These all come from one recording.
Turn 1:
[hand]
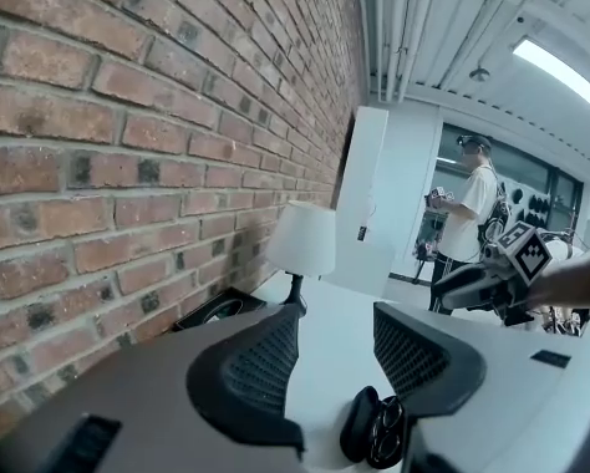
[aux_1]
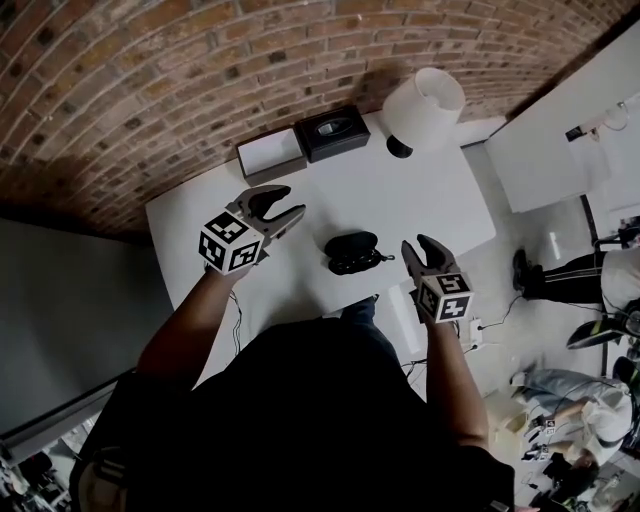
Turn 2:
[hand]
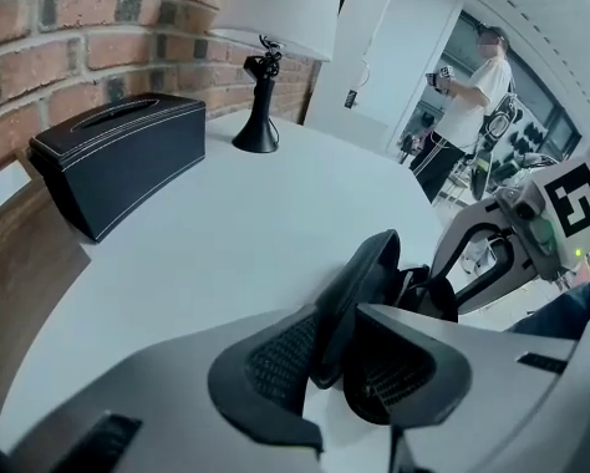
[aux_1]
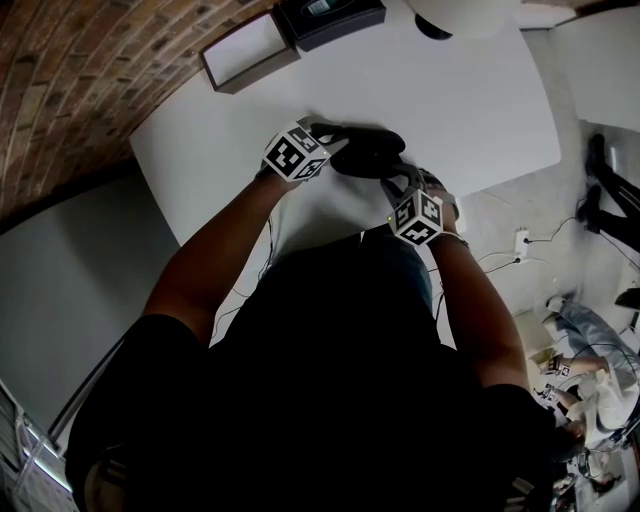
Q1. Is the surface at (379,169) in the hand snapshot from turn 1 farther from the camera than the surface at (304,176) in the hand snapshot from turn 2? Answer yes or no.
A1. Yes

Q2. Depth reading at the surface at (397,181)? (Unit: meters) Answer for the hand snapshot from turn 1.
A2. About 2.31 m

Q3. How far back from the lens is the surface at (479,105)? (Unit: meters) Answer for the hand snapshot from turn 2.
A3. About 0.62 m

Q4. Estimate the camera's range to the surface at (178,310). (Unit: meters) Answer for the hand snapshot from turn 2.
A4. About 0.15 m

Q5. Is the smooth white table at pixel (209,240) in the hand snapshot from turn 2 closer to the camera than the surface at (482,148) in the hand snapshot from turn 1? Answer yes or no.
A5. Yes

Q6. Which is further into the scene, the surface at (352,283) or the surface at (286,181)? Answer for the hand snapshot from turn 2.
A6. The surface at (286,181)

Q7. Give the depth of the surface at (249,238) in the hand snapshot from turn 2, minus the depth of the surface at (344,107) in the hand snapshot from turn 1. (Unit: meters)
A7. -0.94 m

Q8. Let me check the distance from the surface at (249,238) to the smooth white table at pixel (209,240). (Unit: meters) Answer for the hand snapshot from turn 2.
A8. About 0.04 m

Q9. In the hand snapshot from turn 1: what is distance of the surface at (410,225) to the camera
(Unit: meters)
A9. About 2.40 m

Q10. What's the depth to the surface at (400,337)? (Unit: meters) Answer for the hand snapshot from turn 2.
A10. About 0.06 m

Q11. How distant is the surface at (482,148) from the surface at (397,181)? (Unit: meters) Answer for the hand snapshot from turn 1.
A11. About 1.45 m

